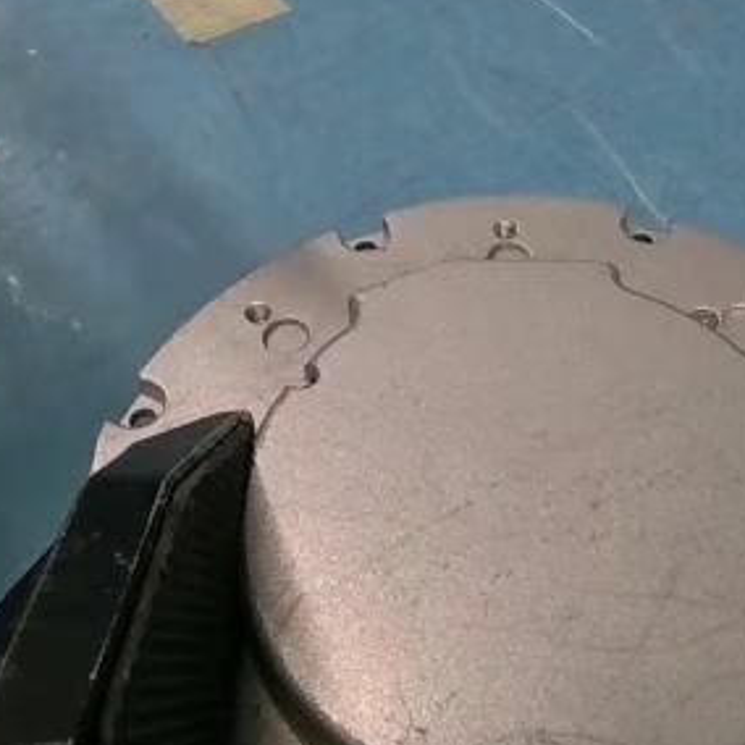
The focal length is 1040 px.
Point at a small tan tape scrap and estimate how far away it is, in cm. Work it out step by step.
Position in the image: (216, 14)
Opposite edges: (162, 15), (290, 10)
Span in pixels = sqrt((290 - 162)**2 + (15 - 10)**2) = 128 px
Physical span ~ 2.9 cm
Distance = focal length * physical span / span in pixels = 1040 * 2.9 / 128 = 23.6 cm
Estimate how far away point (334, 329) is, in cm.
11.1
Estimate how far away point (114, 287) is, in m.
0.184
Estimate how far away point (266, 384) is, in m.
0.107
